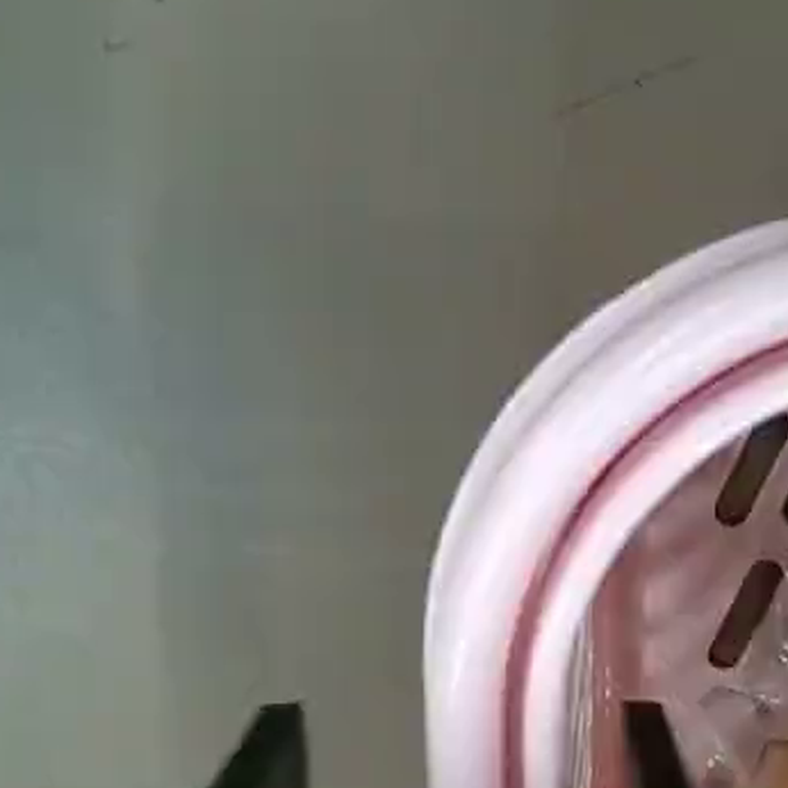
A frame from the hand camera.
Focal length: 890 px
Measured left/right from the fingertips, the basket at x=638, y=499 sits 2.1 cm to the right.
